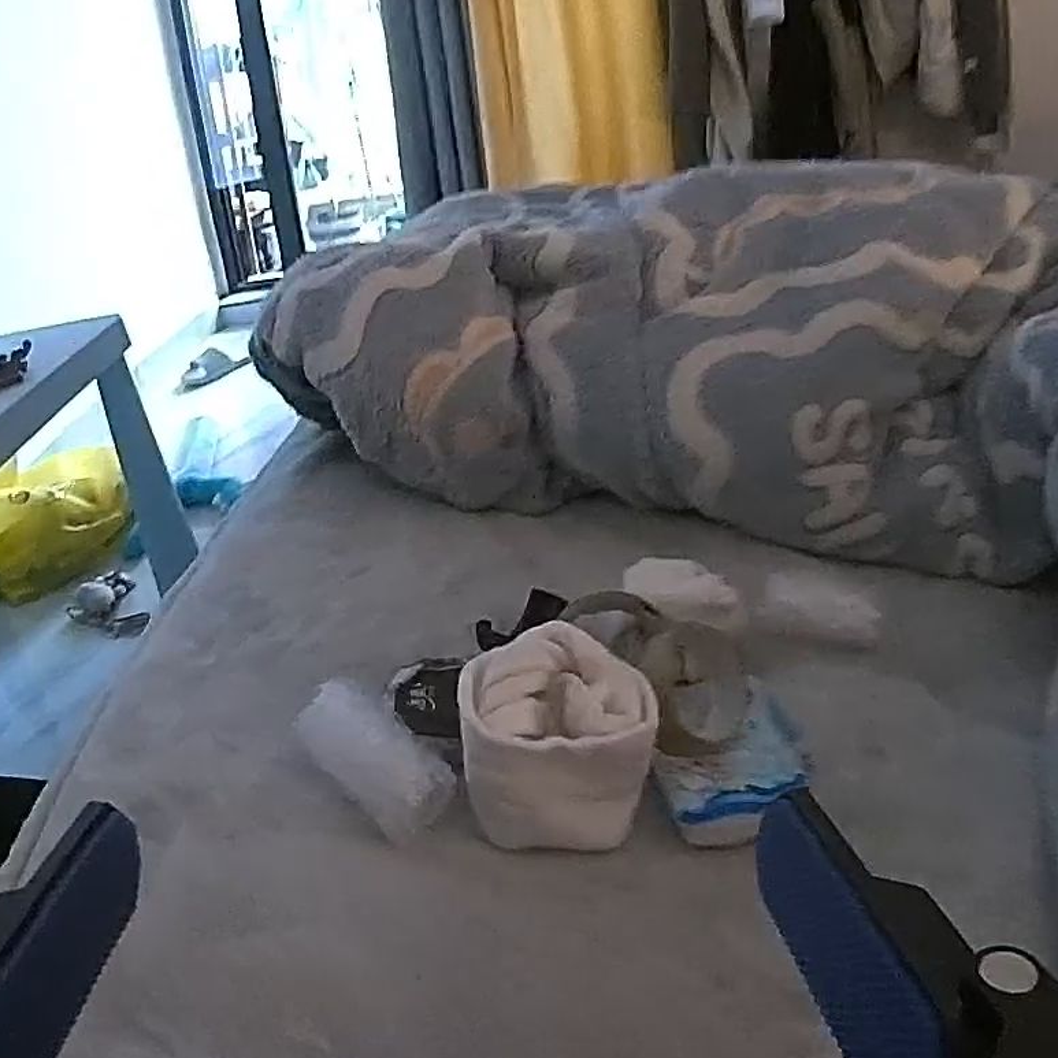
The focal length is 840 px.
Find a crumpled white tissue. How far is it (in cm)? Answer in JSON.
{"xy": [374, 761], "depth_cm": 29.1}
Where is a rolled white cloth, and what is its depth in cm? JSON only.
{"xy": [559, 727], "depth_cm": 28.3}
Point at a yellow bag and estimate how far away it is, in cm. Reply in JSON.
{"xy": [45, 522], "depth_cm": 129.8}
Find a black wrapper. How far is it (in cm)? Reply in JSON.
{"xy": [435, 700], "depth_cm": 34.3}
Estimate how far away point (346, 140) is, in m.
2.278
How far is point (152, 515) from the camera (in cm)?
113.3
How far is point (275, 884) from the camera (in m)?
0.283
